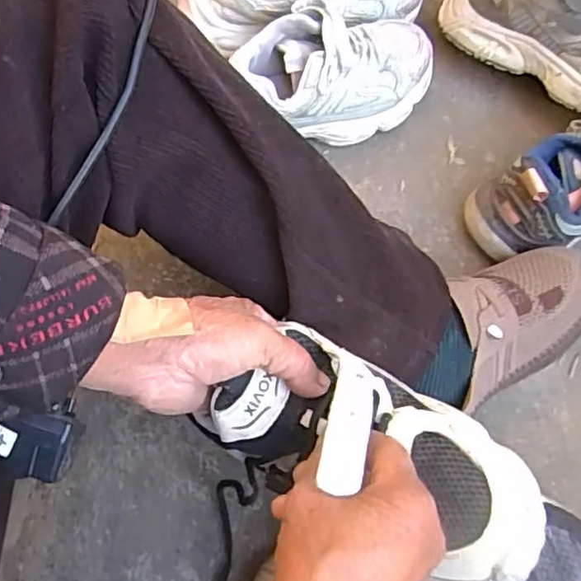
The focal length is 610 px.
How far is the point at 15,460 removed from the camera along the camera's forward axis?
0.946 feet

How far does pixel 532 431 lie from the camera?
0.509 meters

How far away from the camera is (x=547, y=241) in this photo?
0.509 meters

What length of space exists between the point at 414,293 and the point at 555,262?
0.145m

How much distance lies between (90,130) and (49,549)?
299mm

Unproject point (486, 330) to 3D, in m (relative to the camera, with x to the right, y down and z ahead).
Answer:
(0.132, 0.025, 0.438)

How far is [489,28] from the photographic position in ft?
1.844

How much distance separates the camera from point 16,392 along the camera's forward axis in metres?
0.261

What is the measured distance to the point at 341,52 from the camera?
1.688 ft

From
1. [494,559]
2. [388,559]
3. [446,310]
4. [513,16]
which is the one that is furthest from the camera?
[513,16]

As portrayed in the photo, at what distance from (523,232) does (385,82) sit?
0.578 feet

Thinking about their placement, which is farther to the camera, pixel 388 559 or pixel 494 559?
pixel 494 559

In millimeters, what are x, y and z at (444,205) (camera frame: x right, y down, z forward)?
(138, -79, 564)

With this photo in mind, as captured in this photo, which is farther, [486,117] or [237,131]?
[486,117]

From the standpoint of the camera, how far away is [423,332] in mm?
413

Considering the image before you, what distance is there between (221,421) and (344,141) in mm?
320

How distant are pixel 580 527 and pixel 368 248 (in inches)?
9.50

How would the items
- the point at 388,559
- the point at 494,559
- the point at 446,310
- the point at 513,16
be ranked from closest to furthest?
the point at 388,559 < the point at 494,559 < the point at 446,310 < the point at 513,16

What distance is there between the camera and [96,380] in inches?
11.79

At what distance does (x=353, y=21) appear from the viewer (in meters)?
0.555

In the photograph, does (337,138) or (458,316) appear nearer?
(458,316)

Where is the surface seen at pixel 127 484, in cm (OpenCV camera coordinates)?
(-12.1, 14.1, 45.9)

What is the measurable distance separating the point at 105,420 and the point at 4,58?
284mm
